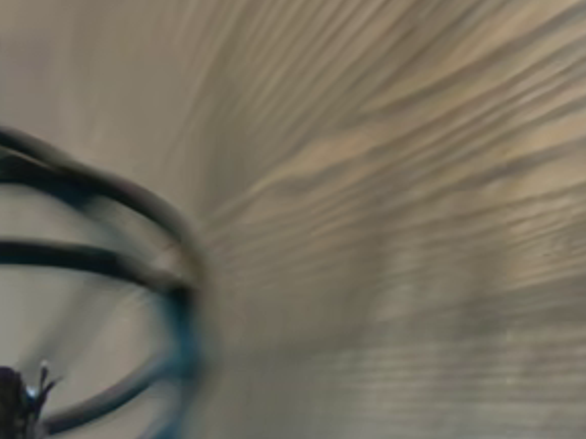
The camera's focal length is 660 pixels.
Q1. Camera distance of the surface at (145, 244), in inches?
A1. 18.7 inches

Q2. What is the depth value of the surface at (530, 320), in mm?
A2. 181 millimeters

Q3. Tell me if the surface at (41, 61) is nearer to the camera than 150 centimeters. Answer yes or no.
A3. yes

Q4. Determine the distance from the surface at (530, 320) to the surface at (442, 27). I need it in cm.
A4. 8.8 centimeters

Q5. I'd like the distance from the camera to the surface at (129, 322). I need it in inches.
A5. 21.3 inches

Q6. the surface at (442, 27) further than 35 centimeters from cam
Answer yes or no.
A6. no

